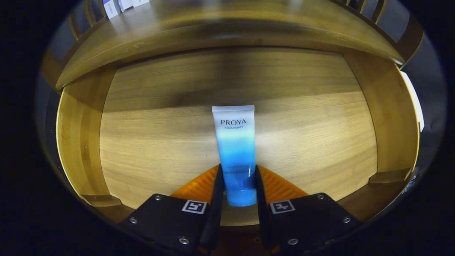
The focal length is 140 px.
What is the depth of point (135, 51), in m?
0.073
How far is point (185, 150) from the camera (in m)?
0.152
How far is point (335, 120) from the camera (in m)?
0.170
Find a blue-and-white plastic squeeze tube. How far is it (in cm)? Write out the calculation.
Location: (235, 150)
Endpoints: (219, 157), (255, 155)
Span in the image = sqrt((255 - 219)^2 + (157 - 155)^2) = 36 px
True span: about 3.4 cm
Distance = focal length * true span / span in the image = 140 * 3.4 / 36 = 13.2 cm
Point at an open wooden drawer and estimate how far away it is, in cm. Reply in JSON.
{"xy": [153, 137], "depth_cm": 15.4}
